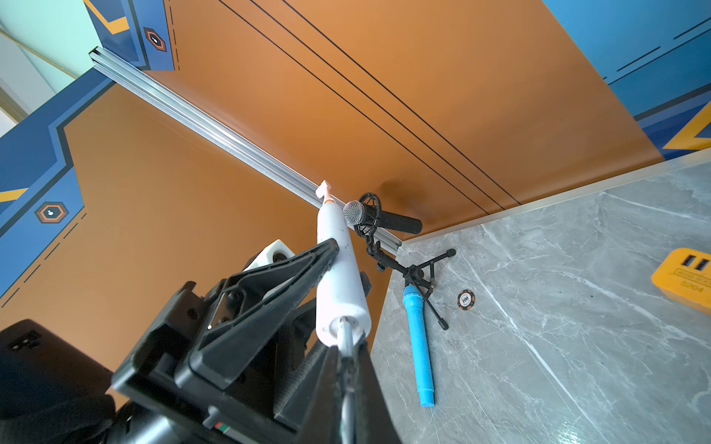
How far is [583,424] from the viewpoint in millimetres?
295

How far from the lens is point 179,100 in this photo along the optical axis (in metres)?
0.64

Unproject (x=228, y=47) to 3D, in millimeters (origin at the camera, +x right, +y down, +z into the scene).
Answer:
(-226, -299, 471)

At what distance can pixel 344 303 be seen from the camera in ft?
0.34

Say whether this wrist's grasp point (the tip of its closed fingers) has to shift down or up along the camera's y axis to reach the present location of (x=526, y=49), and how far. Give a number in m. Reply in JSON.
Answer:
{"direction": "up", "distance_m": 0.250}

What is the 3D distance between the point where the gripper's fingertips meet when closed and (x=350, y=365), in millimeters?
13

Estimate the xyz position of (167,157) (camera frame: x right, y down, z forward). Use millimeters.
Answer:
(-454, -140, 626)

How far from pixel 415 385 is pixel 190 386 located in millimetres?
534

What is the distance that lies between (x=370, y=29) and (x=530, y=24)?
0.658 ft

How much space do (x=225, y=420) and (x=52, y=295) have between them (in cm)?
63.2

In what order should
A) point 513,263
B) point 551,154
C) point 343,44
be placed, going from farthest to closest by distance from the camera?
point 513,263 > point 551,154 > point 343,44

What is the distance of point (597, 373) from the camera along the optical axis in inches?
12.01

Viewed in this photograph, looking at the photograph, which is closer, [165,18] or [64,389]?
[64,389]

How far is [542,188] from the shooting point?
1.579ft

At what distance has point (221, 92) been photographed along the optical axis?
57.7 cm

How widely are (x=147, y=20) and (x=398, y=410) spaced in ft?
2.94

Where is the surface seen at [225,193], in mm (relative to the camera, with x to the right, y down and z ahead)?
(-330, -59, 671)

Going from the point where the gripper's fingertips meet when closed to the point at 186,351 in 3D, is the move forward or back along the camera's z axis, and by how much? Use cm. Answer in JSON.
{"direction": "forward", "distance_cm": 2.2}

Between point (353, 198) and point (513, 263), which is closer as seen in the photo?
point (513, 263)

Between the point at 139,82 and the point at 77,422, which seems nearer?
the point at 77,422

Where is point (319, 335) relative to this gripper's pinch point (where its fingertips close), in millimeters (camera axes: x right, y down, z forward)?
(-13, -2, 14)

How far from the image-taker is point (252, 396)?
121mm

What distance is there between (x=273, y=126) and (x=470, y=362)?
2.045ft

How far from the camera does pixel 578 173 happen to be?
0.43 meters

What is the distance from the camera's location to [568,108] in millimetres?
357

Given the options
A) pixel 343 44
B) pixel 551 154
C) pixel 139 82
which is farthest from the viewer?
pixel 139 82

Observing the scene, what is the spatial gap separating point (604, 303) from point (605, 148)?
22.0 cm
